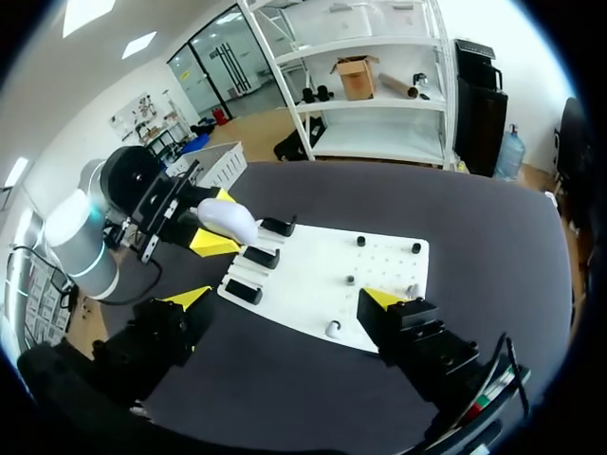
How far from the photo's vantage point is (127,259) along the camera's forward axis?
1.643ft

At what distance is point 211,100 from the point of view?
365.4 cm

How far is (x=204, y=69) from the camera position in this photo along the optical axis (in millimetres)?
2996

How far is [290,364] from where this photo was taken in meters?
0.202

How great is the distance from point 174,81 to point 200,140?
6.179ft

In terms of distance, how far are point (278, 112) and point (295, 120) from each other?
208.6 centimetres

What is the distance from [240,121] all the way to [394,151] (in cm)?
331.6

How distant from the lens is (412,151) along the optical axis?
48.16 inches

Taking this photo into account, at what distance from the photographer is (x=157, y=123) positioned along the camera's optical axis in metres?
3.221

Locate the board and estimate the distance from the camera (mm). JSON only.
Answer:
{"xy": [313, 284], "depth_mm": 260}

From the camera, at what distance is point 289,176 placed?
44.7 centimetres

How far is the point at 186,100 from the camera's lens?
3680 mm

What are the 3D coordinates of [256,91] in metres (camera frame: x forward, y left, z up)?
(3.298, 0.686, 2.544)

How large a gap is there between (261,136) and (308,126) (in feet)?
4.071

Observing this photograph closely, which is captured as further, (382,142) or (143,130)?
(143,130)

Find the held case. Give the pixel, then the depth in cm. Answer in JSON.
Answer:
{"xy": [226, 220], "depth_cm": 15.0}

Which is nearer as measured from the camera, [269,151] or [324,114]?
[324,114]

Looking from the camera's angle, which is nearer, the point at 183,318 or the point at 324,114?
the point at 183,318

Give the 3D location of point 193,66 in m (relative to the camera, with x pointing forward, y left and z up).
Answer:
(2.939, 2.079, 3.295)
